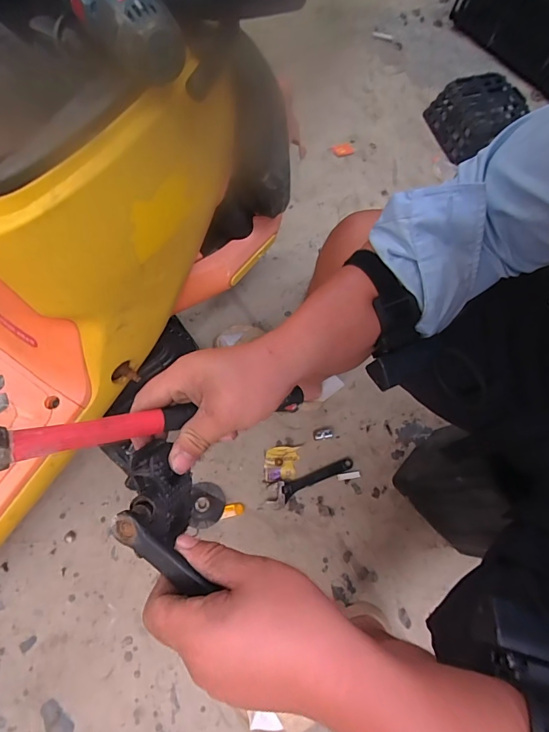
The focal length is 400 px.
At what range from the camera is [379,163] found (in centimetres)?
140.6

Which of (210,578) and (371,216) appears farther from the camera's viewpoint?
(371,216)

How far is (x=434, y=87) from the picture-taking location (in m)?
1.697

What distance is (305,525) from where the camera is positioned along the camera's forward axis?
2.658 feet

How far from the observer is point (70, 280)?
40.6 centimetres

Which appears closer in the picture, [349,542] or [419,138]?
[349,542]

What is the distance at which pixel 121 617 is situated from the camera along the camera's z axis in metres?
0.734

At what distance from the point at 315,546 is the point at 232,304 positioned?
0.609 m

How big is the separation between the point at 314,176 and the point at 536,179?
114.5 cm

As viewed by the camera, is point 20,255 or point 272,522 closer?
point 20,255

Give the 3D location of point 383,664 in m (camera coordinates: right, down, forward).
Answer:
(0.061, 0.166, 0.221)

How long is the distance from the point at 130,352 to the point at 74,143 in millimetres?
319

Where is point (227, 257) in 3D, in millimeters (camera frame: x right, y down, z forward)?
(-86, -197, 719)

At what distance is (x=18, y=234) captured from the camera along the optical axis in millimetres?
328

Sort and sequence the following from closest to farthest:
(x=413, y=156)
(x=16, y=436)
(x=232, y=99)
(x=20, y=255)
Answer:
1. (x=16, y=436)
2. (x=20, y=255)
3. (x=232, y=99)
4. (x=413, y=156)

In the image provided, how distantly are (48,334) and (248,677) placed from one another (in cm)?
46.9

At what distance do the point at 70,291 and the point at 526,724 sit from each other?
487mm

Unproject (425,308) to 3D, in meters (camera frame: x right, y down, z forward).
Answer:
(0.129, -0.049, 0.339)

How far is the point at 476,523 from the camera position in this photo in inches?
25.97

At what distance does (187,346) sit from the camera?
0.803 metres

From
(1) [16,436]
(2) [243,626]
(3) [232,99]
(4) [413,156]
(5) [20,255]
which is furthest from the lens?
(4) [413,156]

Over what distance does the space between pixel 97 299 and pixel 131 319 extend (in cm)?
8.3

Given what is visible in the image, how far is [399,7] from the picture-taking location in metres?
2.088
